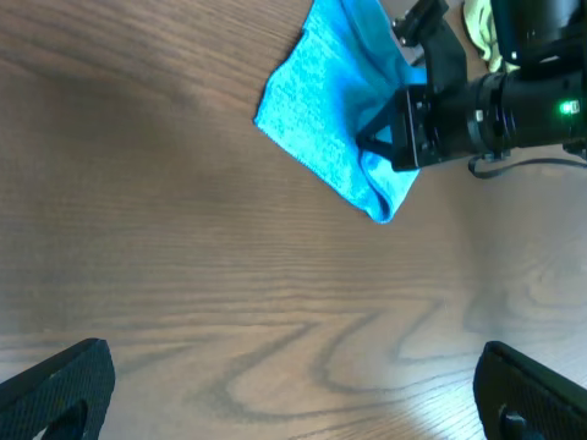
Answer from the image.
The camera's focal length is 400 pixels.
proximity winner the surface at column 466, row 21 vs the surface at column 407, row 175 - The surface at column 407, row 175
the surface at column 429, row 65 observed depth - 316 mm
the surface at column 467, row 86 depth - 295 mm
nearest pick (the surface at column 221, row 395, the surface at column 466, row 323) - The surface at column 221, row 395
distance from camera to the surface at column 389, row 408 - 386 mm
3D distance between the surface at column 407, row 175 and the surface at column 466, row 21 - 322 mm
